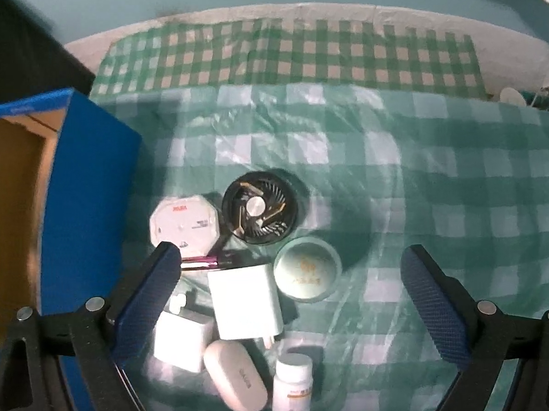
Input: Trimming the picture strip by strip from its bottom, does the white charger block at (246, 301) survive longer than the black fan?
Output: No.
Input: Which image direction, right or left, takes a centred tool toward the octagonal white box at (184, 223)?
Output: Left.
